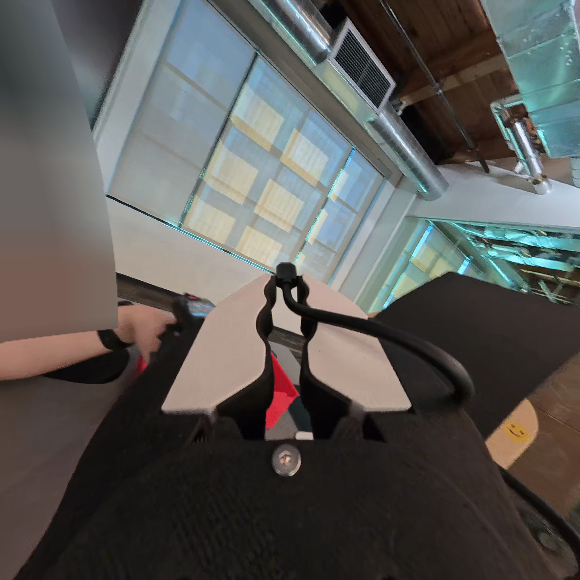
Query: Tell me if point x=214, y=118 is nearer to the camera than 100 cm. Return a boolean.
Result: False
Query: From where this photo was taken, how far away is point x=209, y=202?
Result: About 283 cm
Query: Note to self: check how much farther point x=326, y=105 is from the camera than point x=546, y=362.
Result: About 255 cm
